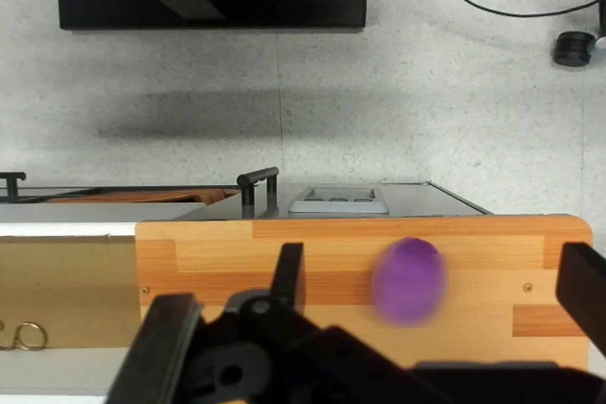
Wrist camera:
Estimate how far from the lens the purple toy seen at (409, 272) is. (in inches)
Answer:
approximately 15.6 inches
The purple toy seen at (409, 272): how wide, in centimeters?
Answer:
approximately 6.2 centimeters
